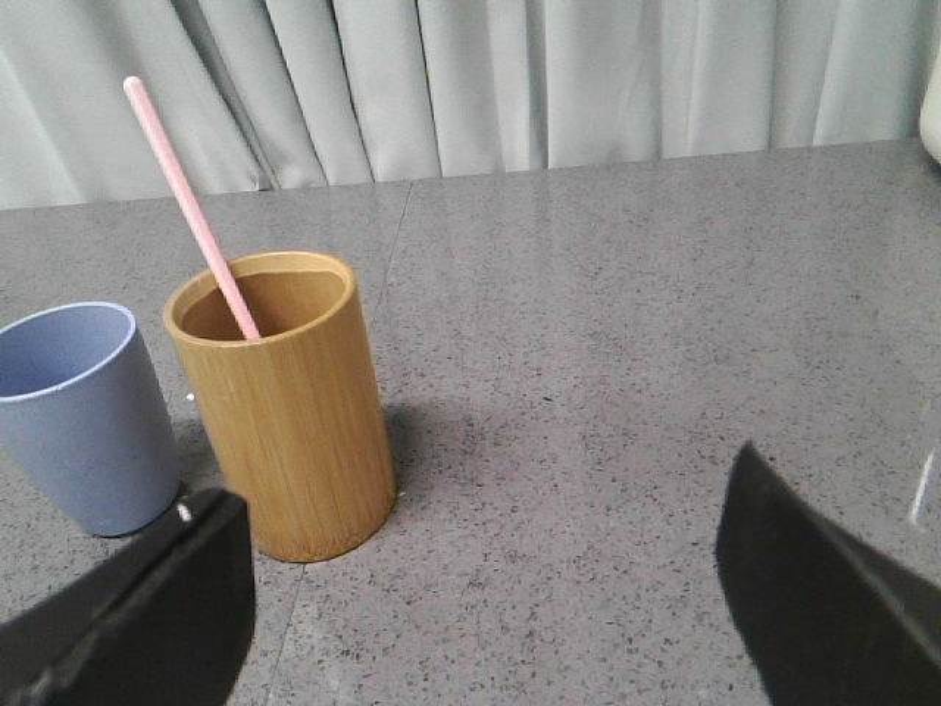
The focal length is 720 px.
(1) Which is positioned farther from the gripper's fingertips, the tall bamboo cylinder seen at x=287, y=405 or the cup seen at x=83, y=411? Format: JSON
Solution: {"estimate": "cup"}
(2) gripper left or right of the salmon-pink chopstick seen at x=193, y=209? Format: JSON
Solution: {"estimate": "right"}
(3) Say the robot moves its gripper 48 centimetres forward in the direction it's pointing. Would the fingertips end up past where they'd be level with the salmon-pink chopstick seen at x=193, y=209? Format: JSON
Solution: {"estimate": true}
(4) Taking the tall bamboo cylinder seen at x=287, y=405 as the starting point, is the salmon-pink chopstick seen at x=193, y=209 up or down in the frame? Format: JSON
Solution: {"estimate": "up"}
